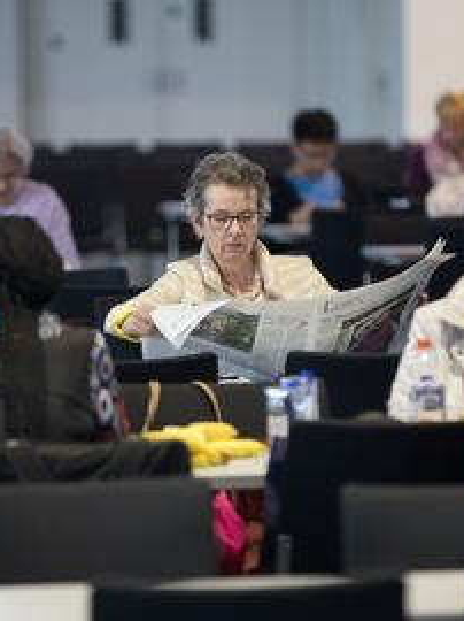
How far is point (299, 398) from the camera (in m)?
11.79
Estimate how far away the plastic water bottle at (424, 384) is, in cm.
1165.9
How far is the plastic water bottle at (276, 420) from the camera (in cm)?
1165.2
